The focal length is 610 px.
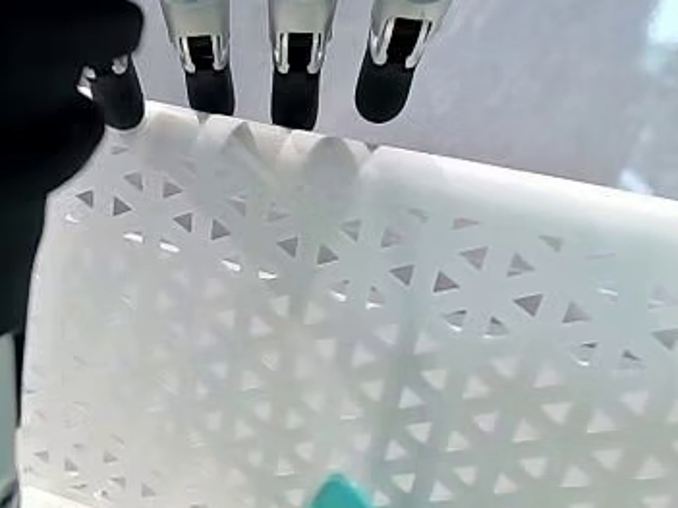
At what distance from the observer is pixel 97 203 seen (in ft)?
0.562

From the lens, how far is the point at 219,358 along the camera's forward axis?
0.184m

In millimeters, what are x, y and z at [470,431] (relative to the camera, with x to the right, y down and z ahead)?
(36, 49, 175)

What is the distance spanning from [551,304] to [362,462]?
7.5 centimetres

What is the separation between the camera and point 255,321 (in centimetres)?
17.6

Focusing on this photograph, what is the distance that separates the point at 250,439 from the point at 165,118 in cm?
10.6

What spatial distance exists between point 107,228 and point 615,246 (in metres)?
0.134

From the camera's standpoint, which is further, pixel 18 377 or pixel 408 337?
pixel 408 337

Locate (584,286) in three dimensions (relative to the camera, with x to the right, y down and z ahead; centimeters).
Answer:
(5.8, 0.8, 15.9)

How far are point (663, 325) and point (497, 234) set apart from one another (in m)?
0.044

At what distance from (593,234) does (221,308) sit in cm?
9.8

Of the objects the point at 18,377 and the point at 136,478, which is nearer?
the point at 18,377

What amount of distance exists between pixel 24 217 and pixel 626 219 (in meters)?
0.136

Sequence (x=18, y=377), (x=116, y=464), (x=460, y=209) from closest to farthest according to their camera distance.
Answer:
(x=18, y=377) → (x=460, y=209) → (x=116, y=464)

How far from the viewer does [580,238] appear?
0.154 m

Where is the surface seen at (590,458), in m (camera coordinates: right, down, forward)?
(0.065, 0.054, 0.172)

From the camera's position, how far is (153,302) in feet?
0.593

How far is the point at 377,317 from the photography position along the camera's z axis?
0.168 meters

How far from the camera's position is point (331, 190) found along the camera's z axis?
0.161 metres

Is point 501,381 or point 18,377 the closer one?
point 18,377

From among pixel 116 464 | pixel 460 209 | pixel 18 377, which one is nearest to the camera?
pixel 18 377

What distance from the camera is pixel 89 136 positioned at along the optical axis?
0.189 feet

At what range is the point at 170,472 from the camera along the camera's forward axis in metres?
0.213
